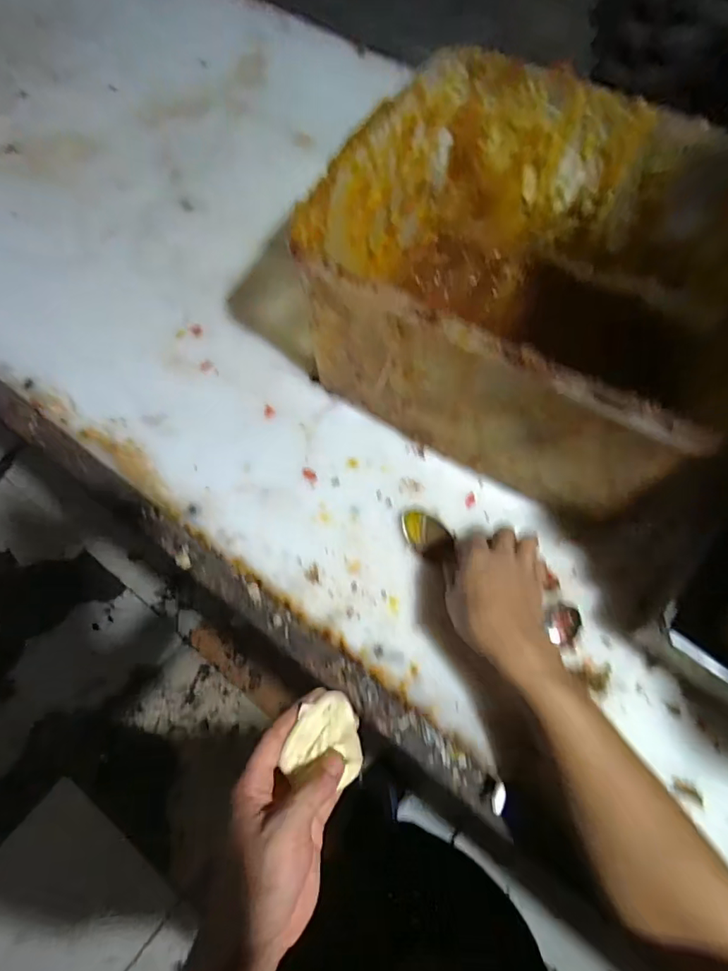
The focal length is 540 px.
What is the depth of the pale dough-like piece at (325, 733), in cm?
35.1
